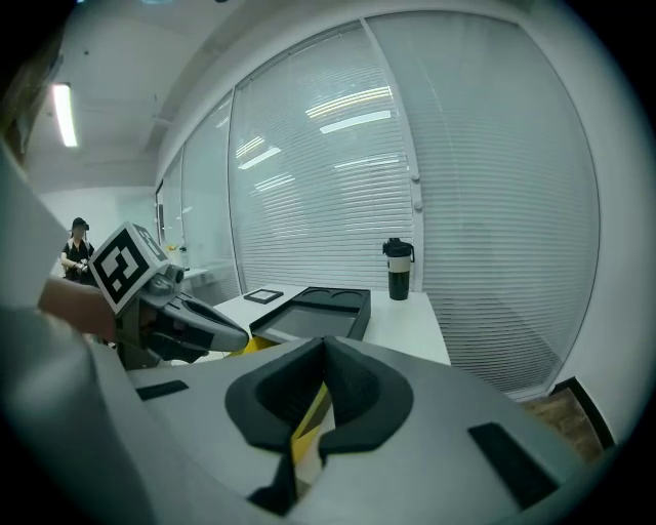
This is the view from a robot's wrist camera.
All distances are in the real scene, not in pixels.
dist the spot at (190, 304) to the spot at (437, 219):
0.678 m.
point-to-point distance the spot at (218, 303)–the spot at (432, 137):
1.802 m.
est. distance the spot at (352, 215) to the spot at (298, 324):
0.453 m.
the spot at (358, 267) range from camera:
0.627 m.
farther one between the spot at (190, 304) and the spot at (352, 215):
The spot at (352, 215).
